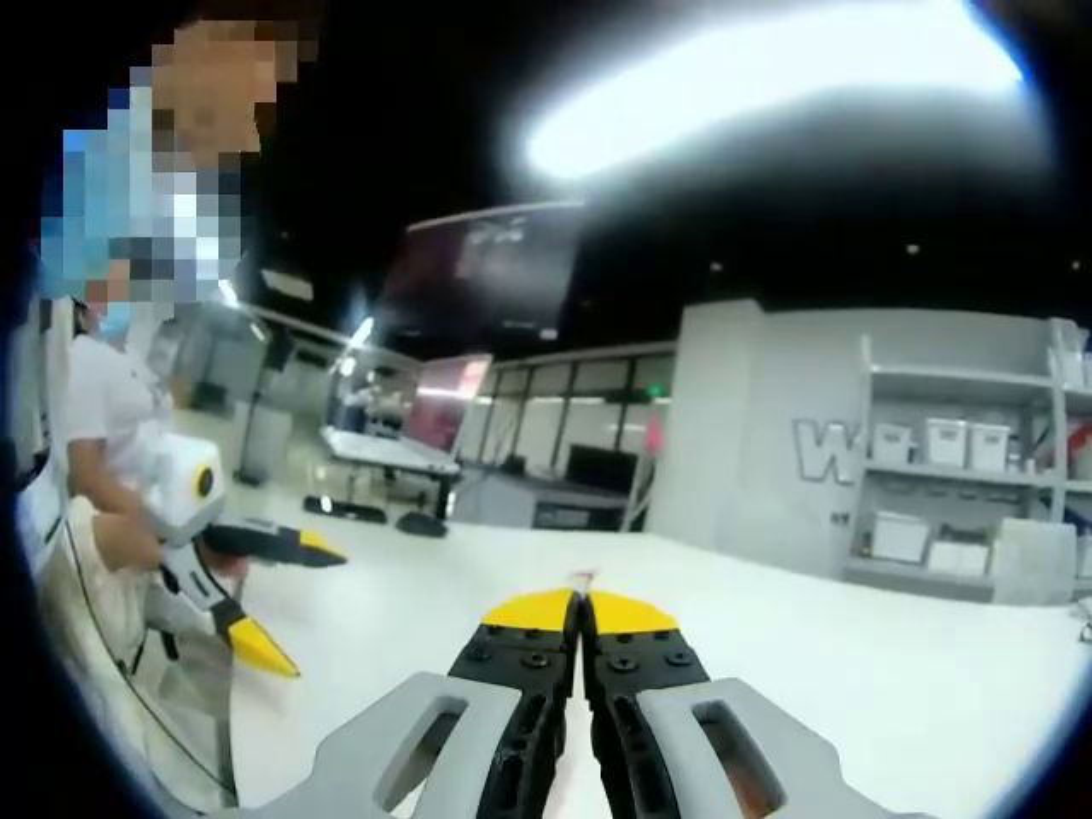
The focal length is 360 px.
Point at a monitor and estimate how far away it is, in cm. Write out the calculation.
Position in the image: (449, 383)
Opposite edges: (424, 444), (460, 357)
Apparent size = √((460 - 424)² + (444 - 357)²) = 94 px
True size ≈ 22.6 cm
Distance = focal length × true size / apparent size = 360 × 22.6 / 94 = 86.6 cm
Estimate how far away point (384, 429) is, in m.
4.12
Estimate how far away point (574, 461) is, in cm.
373.8
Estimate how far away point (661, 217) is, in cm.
231.1
